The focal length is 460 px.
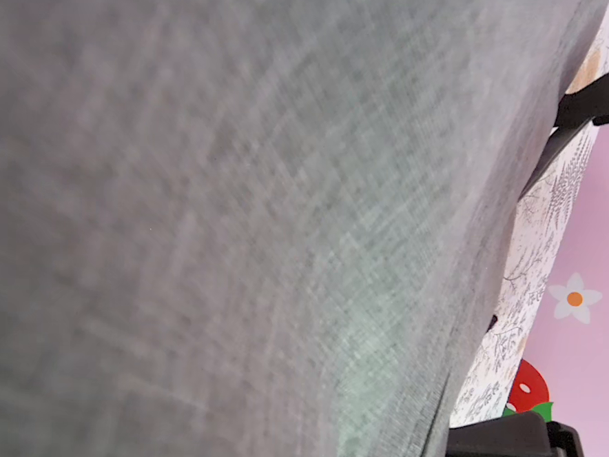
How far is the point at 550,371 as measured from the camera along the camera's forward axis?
0.641m

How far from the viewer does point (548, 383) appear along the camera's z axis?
64.2cm

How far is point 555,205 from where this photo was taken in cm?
49.7

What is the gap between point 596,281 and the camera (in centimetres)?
60.0

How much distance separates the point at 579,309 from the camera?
61.4cm

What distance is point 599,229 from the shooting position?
59.6cm

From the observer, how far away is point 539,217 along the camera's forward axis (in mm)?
464

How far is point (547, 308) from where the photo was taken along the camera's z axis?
2.096ft
